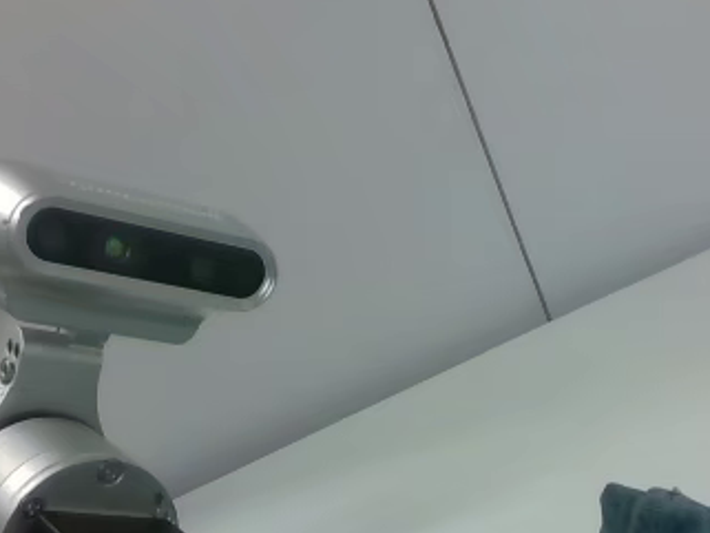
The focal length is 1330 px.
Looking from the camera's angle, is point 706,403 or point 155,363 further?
point 155,363

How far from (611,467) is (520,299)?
0.834 ft

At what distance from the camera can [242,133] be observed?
32.04 inches

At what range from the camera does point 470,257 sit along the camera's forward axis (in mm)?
856

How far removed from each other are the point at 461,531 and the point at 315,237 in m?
0.27

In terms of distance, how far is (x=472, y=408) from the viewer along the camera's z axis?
76.5 cm

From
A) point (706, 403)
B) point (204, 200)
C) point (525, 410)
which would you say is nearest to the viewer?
point (706, 403)

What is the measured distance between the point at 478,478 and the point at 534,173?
0.25 metres

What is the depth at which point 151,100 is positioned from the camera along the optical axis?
800mm

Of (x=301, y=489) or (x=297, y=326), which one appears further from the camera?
(x=297, y=326)

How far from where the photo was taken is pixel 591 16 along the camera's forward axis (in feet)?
2.75

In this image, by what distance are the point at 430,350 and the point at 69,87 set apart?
276 millimetres

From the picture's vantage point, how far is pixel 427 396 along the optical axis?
809 mm

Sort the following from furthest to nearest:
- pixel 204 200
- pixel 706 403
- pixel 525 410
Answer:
pixel 204 200
pixel 525 410
pixel 706 403

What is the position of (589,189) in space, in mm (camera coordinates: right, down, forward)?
(149, -49, 860)

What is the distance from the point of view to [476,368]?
82.4 centimetres

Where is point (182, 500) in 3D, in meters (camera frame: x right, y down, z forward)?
(-0.106, 0.144, 0.812)

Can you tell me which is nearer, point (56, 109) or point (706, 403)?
point (706, 403)

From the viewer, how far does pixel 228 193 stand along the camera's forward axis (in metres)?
0.82

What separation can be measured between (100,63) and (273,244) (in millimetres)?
148

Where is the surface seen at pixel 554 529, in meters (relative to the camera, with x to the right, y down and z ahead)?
(0.088, 0.117, 0.588)

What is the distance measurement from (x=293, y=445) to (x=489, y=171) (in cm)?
21.2

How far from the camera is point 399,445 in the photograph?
2.471ft
